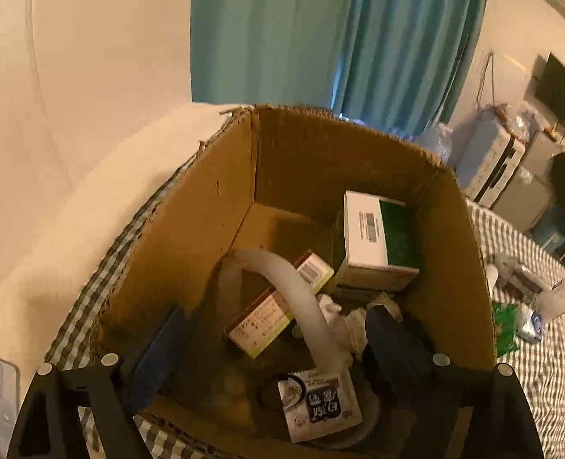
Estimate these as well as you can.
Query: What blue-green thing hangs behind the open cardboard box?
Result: Curtain
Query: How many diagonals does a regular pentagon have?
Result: A regular pentagon has five diagonals.
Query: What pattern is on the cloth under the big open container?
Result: Black and white checks
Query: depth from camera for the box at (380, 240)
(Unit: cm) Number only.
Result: 22.3
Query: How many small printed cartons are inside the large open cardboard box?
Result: Two
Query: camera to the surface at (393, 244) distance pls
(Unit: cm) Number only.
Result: 22.2
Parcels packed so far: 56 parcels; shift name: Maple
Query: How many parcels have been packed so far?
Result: 56 parcels
